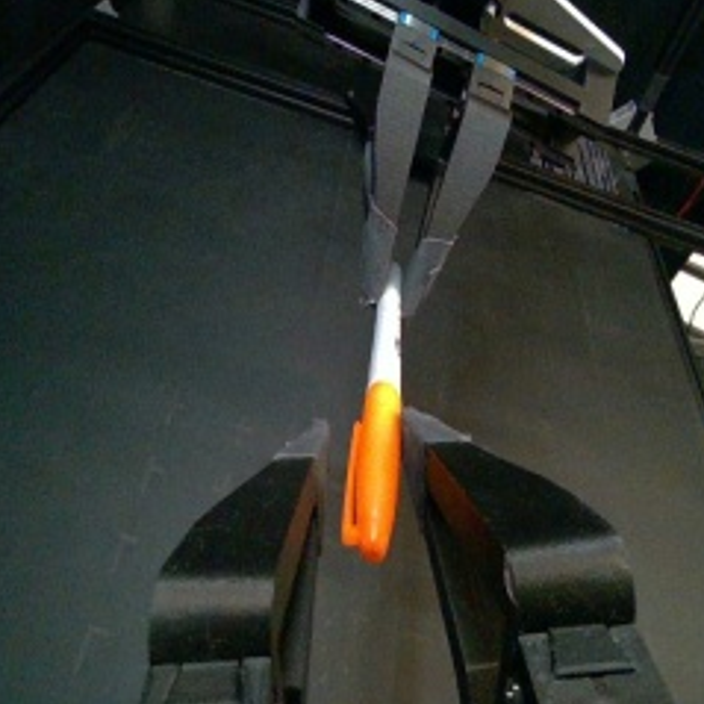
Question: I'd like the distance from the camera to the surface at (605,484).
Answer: About 0.384 metres

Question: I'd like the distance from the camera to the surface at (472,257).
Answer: About 0.498 metres

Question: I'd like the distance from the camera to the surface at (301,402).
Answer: About 0.367 metres

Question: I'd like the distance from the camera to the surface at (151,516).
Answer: About 0.302 metres

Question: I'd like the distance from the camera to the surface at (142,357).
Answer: About 0.360 metres

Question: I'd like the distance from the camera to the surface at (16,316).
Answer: About 0.356 metres

